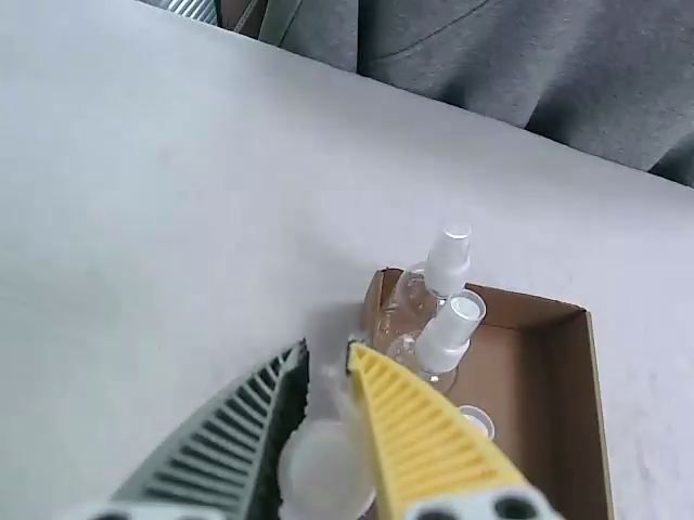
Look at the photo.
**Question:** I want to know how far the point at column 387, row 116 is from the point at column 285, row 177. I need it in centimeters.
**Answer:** 11.8 centimeters.

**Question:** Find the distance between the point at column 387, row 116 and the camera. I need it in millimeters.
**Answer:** 442 millimeters.

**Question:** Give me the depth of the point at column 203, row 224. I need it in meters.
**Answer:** 0.363 meters.

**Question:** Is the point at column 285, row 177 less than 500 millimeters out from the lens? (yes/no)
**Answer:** Yes.

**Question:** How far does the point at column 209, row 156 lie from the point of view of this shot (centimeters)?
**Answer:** 39.0 centimeters.

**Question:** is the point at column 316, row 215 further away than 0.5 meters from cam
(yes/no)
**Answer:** No.

